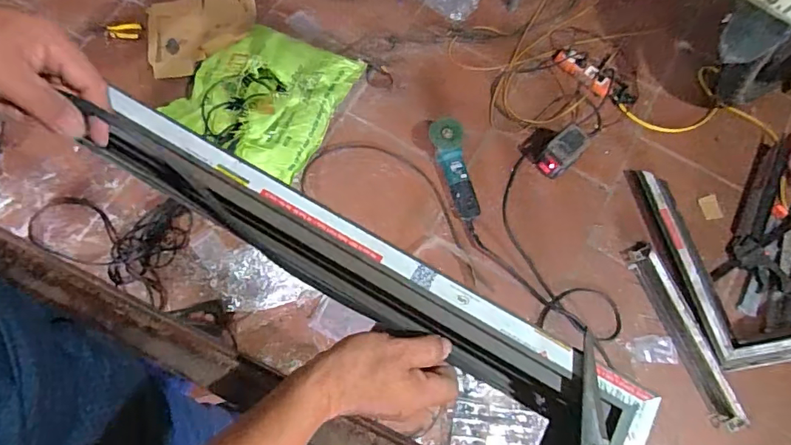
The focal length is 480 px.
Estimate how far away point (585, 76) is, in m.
1.512
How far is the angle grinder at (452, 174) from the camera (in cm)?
138.1
